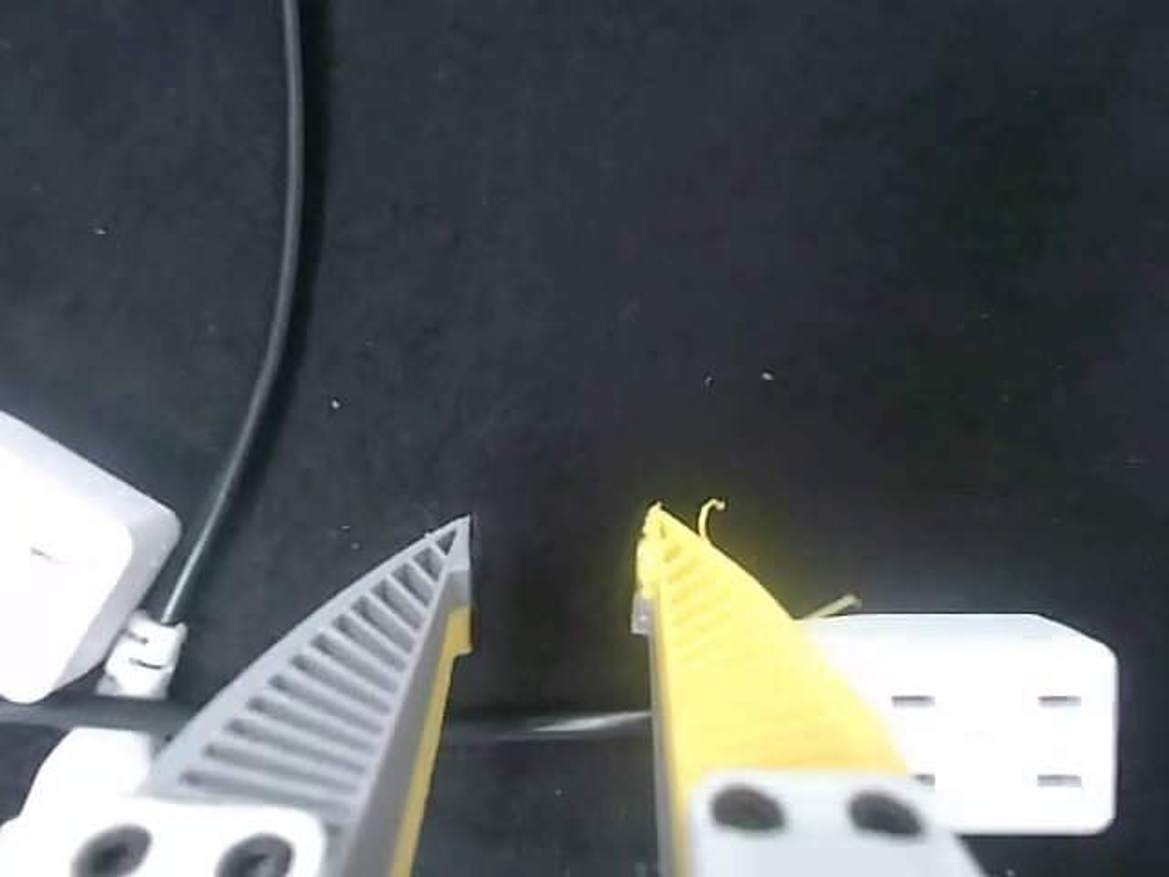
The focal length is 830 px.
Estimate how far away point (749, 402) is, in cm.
14.1
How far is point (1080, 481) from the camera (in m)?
0.14
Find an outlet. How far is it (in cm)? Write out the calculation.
Location: (968, 713)
Opposite edges: (965, 614), (965, 834)
Span in pixels = 834 - 614 = 220 px
True span: about 3.1 cm
Depth = focal length * true span / span in pixels = 830 * 3.1 / 220 = 11.7 cm
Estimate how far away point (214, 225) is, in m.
0.14
